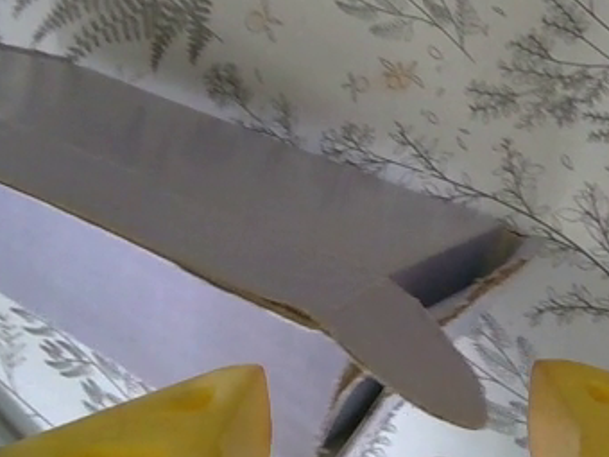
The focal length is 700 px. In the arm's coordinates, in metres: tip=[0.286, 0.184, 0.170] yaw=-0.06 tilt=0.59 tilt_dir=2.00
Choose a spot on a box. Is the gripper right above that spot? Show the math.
Box: pixel (172, 235)
Where the gripper would land: (432, 362)
Offset right in the image ≈ -0.046 m
Offset up in the image ≈ 0.019 m
Image right, in the arm's axes = (cos(yaw), sin(yaw)) = (cos(-0.06), sin(-0.06)) = (0.998, -0.060)
Image up, in the arm's axes = (-sin(yaw), cos(yaw)) = (0.060, 0.998)
Move = offset right · image right + offset up · image up = -0.046 · (0.998, -0.060) + 0.019 · (0.060, 0.998) = (-0.045, 0.022) m
Target = tip + move = (0.286, 0.184) + (-0.045, 0.022) = (0.241, 0.206) m
Length of the move = √((-0.045)² + 0.022²) = 0.050 m
Lined up (within 0.02 m)? 0.050 ≥ 0.02, so no
